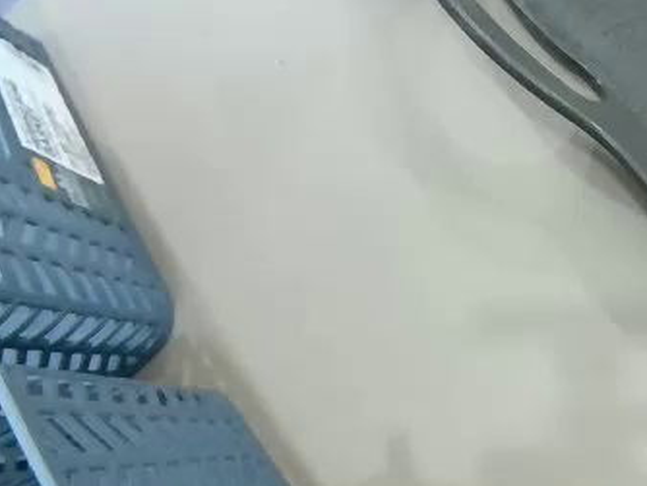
Question: farther from camera: the spot at pixel (252,328) than the spot at pixel (107,95)? Return a boolean.
Answer: false

Question: Next, the distance between the spot at pixel (252,328) and the spot at pixel (392,301).
Answer: 0.058 m

Question: please estimate depth for the spot at pixel (310,347)
Answer: 0.266 m

Question: Which one is farther, camera-wise: the spot at pixel (303,153) or the spot at pixel (74,351)?
Answer: the spot at pixel (303,153)

Question: What depth would a depth sensor at the camera report for the spot at pixel (392,301)?
Answer: 0.257 m

